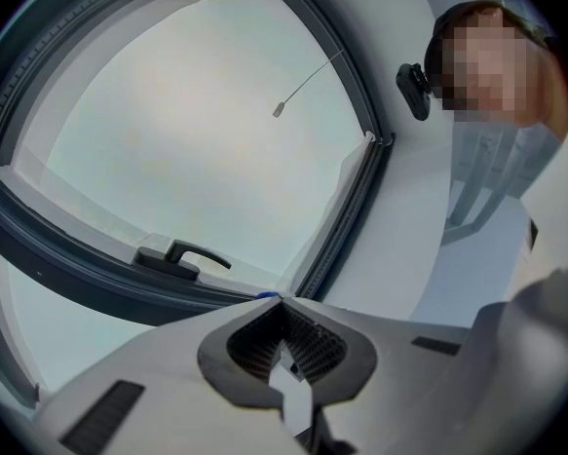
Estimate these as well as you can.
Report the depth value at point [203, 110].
~19.6 cm

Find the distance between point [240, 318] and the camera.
~7.6 cm

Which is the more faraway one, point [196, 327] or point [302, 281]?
Point [302, 281]

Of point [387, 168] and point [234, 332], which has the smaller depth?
Point [234, 332]

